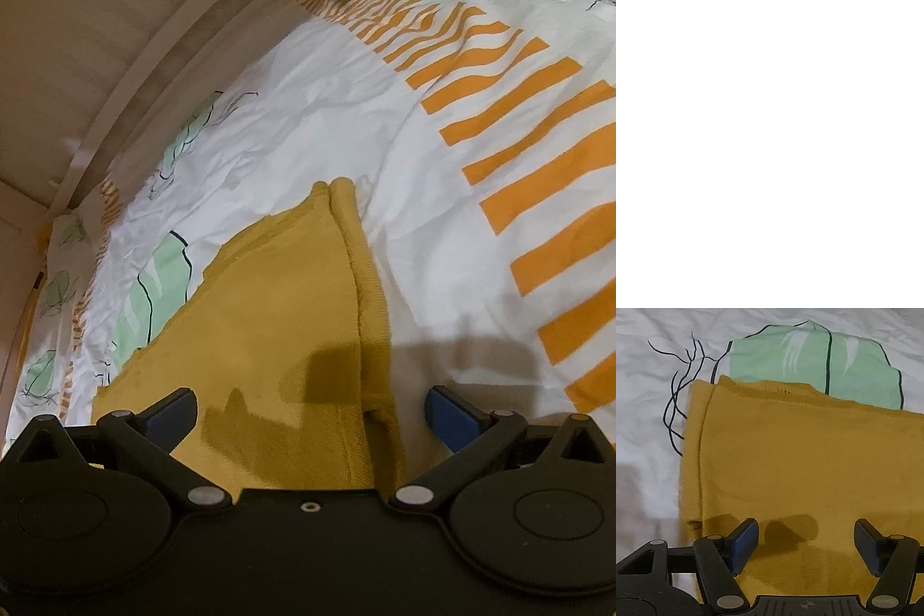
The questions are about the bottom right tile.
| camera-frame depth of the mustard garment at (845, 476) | 0.206 m. |
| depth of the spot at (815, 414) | 0.243 m. |
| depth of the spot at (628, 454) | 0.189 m. |
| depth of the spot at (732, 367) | 0.271 m. |
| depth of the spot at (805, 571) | 0.162 m. |
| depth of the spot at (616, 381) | 0.228 m. |
